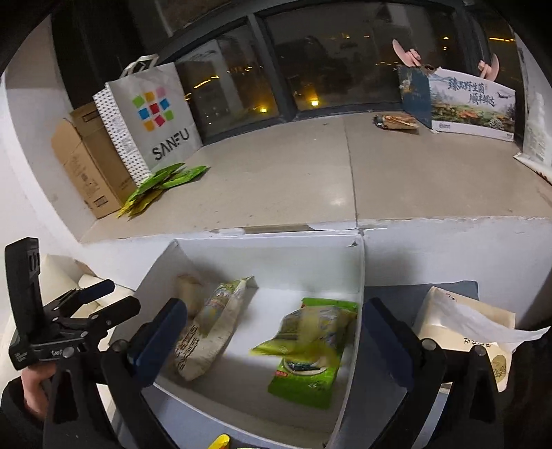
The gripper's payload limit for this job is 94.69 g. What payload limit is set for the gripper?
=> 94.69 g
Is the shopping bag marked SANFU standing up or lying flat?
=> The bag is standing up on the ledge.
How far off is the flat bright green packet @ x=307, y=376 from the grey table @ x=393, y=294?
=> That's roughly 16.6 centimetres.
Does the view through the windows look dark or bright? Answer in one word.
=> Dark
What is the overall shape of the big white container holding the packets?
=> A rectangular box
